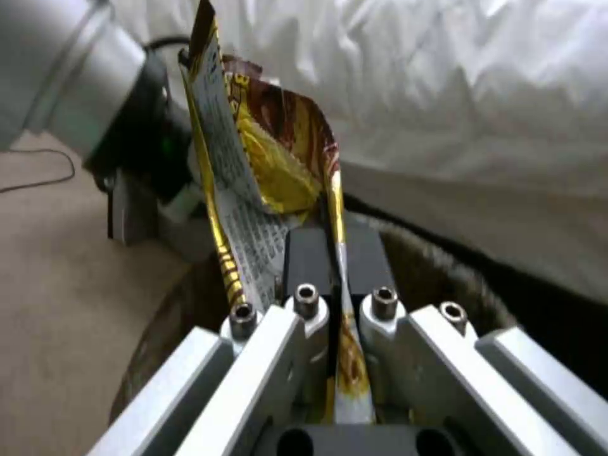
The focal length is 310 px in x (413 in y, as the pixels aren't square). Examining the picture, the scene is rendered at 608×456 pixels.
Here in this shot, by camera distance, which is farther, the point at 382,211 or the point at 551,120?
the point at 382,211

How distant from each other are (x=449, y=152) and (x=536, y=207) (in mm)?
94

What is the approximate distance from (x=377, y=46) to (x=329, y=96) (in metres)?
0.07

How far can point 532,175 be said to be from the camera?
11.74 inches

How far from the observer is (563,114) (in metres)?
0.27

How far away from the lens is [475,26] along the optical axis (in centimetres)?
31.8

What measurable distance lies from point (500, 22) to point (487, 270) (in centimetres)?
21.8

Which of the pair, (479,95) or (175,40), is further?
(175,40)

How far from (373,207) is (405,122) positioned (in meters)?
0.11

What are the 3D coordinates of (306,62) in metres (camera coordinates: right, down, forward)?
(0.001, -0.159, 0.395)

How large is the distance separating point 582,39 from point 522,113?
64mm

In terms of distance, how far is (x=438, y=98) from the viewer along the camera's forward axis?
1.074ft

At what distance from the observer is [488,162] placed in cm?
31.5

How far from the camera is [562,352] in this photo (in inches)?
14.72

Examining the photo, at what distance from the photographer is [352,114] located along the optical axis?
1.239 feet

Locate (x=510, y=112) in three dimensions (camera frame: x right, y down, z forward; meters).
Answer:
(0.196, -0.083, 0.294)

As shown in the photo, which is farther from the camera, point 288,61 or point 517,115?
point 288,61

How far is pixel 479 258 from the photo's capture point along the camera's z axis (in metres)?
0.39

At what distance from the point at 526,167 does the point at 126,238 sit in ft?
2.84

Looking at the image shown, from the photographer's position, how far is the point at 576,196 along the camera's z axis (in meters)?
0.29

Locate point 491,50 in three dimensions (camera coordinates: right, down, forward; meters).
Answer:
(0.185, -0.132, 0.306)
